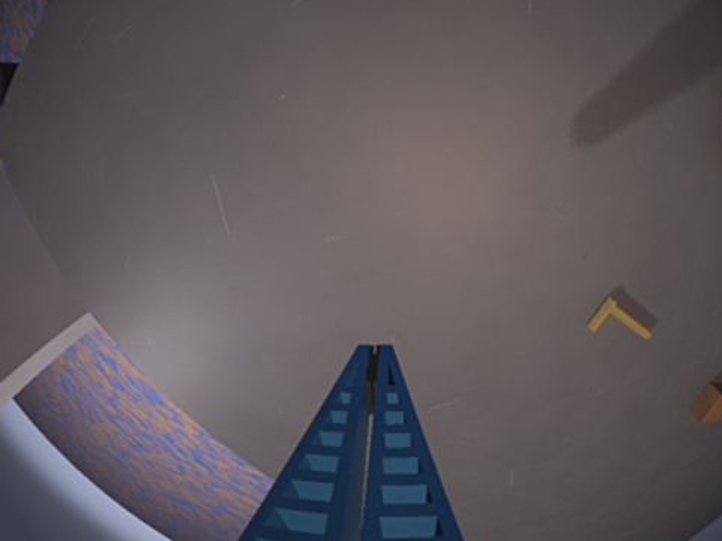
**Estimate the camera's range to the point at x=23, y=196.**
0.193 metres

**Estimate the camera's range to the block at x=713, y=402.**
0.188 metres

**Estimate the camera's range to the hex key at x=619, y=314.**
0.175 metres

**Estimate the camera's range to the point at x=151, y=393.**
1.544 metres

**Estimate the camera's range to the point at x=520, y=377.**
0.206 metres

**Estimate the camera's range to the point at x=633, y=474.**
0.260 metres

